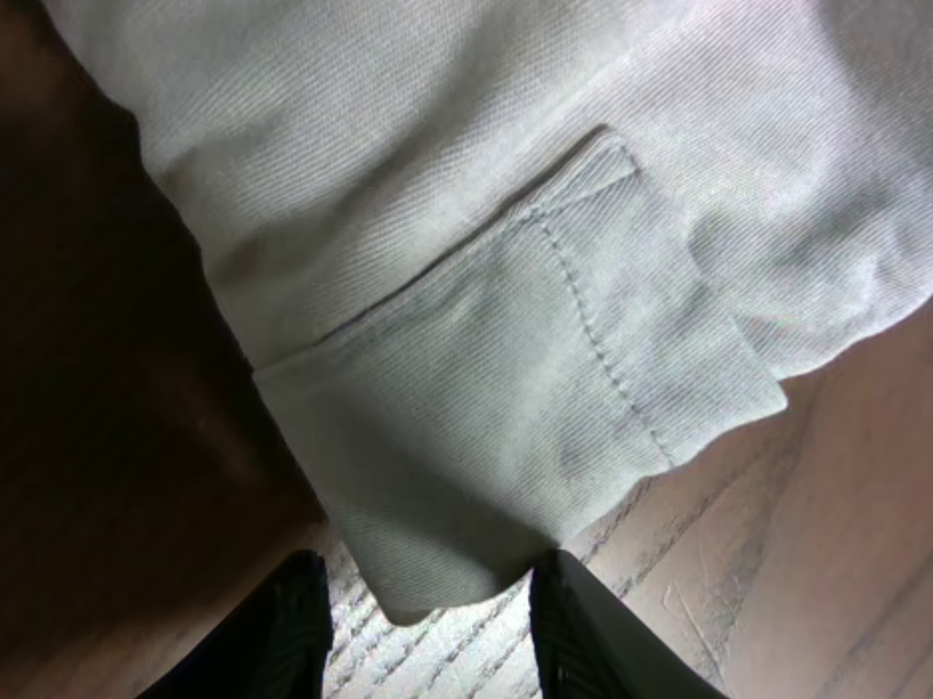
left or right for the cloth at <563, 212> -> right
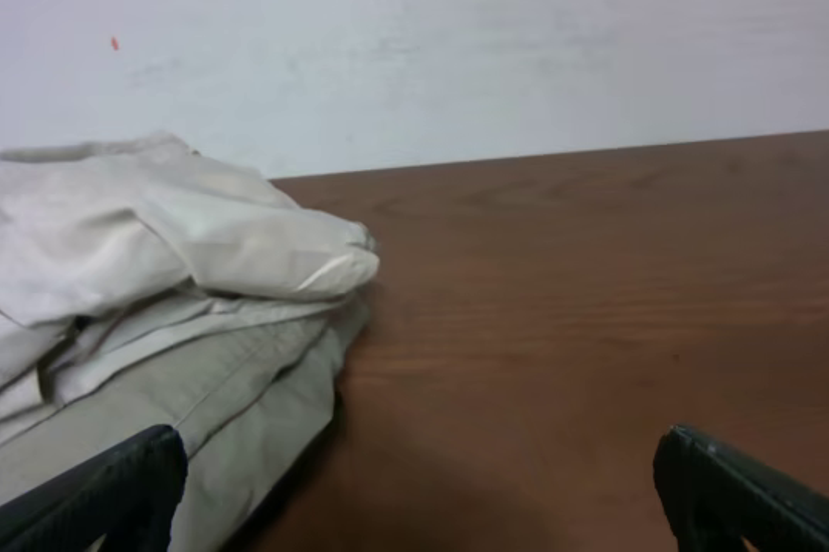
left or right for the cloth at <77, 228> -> left
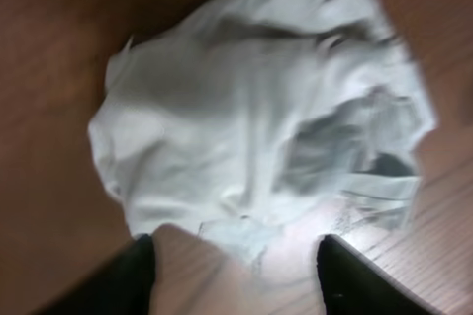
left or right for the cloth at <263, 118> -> right
